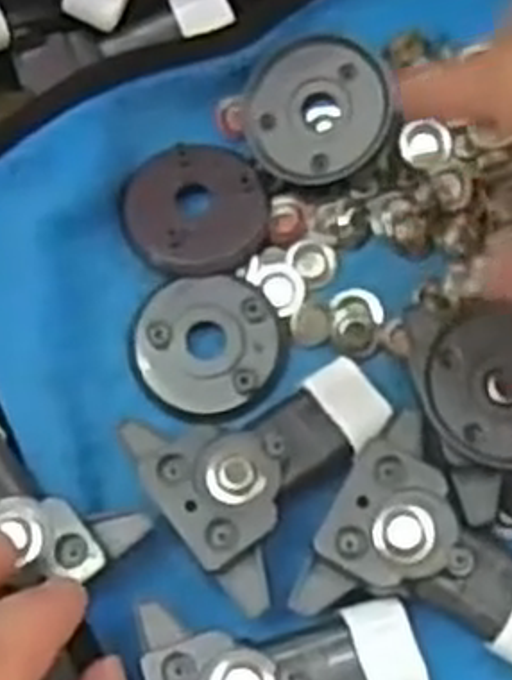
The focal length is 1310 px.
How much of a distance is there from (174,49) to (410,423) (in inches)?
5.06

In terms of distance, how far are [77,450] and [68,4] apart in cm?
12.6

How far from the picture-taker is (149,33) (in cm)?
37.6

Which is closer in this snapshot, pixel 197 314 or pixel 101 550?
pixel 101 550

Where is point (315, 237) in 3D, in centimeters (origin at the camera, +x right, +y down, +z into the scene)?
(1.7, -2.9, 36.6)

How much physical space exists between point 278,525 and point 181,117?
4.84 inches

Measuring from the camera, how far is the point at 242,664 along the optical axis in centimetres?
30.9

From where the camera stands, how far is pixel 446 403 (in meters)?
0.33

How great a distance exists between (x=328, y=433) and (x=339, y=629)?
0.05 m

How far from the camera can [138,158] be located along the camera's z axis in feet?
1.21

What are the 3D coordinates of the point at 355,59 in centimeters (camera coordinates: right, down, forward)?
(2.8, -7.9, 36.5)

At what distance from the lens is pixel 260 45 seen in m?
0.37

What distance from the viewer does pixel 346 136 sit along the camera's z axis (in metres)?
0.37

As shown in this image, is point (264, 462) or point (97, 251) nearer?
point (264, 462)

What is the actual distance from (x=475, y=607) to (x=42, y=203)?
15.5cm

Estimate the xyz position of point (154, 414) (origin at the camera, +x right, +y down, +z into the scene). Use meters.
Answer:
(-0.027, 0.020, 0.353)

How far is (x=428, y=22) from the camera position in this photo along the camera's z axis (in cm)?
37.8

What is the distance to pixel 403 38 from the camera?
0.38m

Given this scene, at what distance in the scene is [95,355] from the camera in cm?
35.4

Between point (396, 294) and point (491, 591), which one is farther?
point (396, 294)

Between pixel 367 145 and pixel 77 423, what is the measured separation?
0.365 ft
